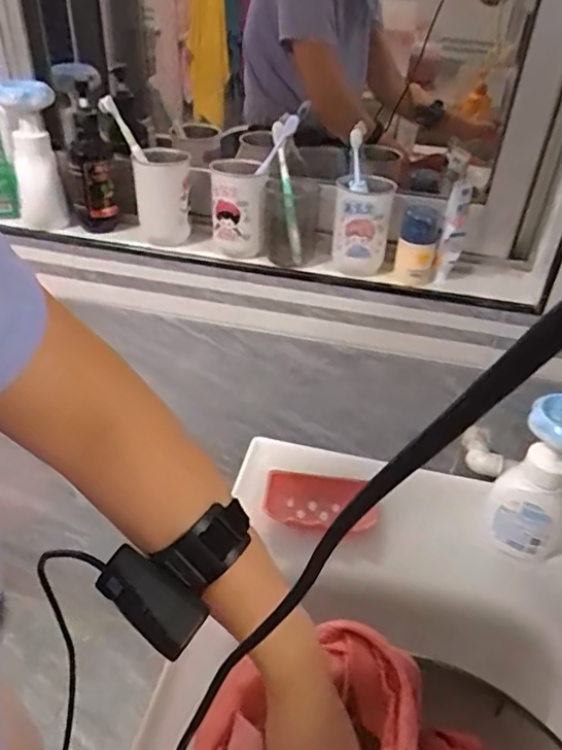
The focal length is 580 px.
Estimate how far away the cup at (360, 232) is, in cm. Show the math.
Edges: (367, 175), (359, 276)
Physical span ≈ 13.9 cm
Span in pixels = √((367 - 359)² + (276 - 175)²) = 101 px
Depth = focal length × physical span / span in pixels = 580 × 13.9 / 101 = 79.8 cm
